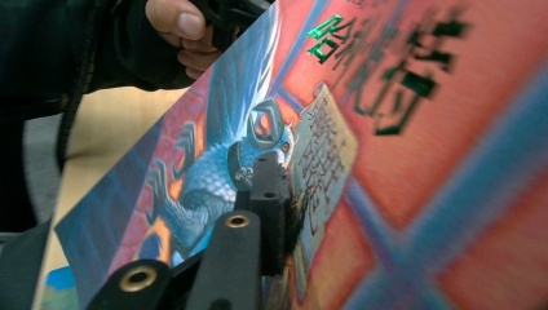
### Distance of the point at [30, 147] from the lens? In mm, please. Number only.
1269

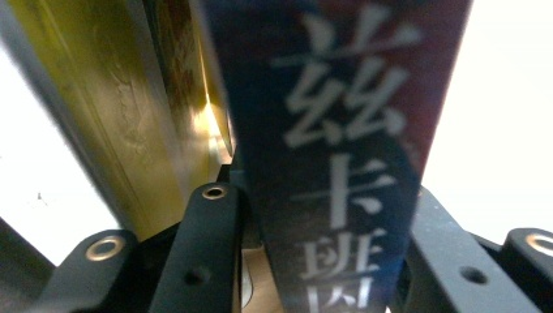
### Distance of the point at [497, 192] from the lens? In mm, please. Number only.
183

